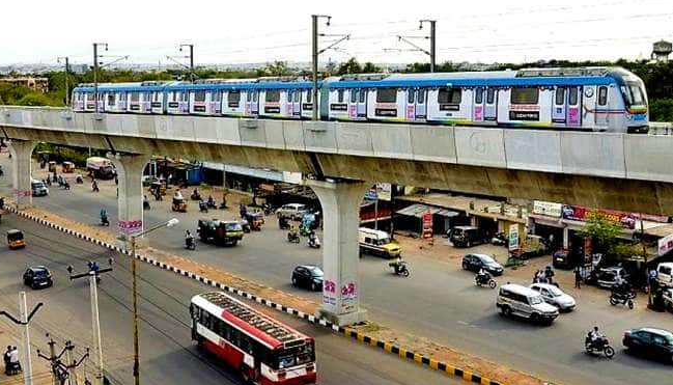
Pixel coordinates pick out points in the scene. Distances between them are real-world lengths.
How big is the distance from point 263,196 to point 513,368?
41.0 meters

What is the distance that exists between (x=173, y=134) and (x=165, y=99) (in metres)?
9.57

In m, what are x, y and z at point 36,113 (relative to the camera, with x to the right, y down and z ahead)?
(-19.83, -5.21, 50.23)

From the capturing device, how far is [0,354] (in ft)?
88.2

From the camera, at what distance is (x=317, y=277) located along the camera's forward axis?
116 ft

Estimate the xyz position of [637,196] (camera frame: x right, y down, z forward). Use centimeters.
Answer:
(781, 11, 1951)

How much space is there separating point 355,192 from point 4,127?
38.7 metres

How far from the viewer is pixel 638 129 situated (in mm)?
22829

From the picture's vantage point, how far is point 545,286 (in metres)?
33.1

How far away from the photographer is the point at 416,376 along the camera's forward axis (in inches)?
949

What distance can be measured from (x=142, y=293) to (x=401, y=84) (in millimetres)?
15330

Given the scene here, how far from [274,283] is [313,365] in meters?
14.8

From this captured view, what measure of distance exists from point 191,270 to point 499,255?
58.3 feet

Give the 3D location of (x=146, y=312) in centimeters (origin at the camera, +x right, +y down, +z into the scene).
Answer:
(-776, 492, 3096)

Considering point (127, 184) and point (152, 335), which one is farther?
point (127, 184)

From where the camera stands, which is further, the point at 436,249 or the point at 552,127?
the point at 436,249

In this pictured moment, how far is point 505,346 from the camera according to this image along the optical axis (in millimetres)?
27364

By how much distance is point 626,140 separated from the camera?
60.5 ft

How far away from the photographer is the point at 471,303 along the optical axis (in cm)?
3359

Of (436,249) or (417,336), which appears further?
(436,249)

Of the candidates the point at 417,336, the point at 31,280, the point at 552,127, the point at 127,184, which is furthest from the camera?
the point at 127,184

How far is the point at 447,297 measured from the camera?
34.7 meters

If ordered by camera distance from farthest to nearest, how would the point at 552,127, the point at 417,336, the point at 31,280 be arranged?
1. the point at 31,280
2. the point at 417,336
3. the point at 552,127
